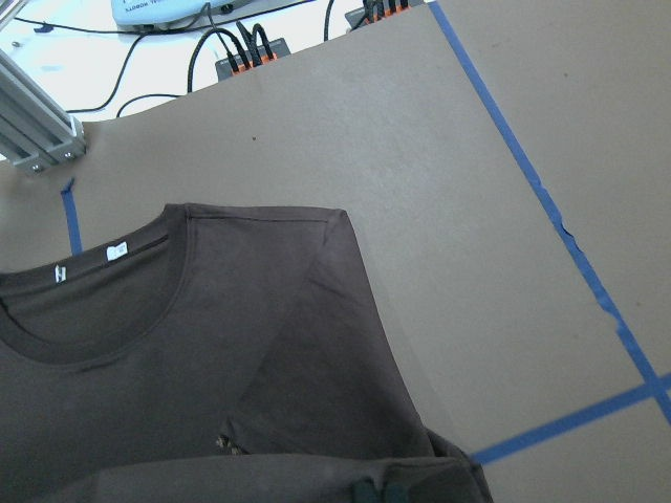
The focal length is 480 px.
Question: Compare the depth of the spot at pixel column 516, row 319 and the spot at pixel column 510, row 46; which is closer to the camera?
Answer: The spot at pixel column 516, row 319.

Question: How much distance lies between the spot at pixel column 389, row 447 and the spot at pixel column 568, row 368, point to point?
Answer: 0.145 m.

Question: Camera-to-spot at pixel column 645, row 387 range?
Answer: 0.348 m.

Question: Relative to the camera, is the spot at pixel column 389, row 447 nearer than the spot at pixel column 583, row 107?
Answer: Yep.

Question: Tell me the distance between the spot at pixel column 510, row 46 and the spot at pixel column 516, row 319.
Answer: 0.265 m.

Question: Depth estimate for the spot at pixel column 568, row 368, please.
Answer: 0.359 m.

